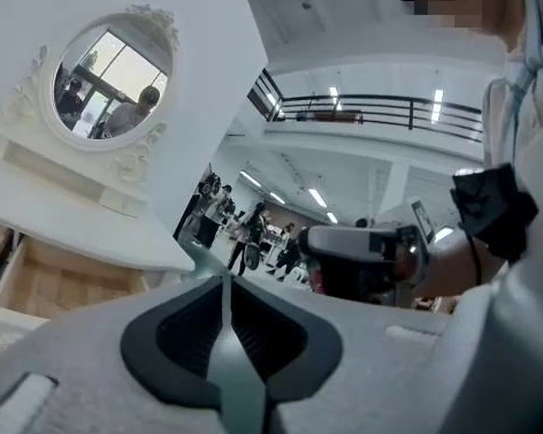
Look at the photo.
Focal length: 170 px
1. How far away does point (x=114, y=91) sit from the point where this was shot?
1.3 feet
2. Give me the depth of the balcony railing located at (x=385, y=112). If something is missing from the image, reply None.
7.9 feet
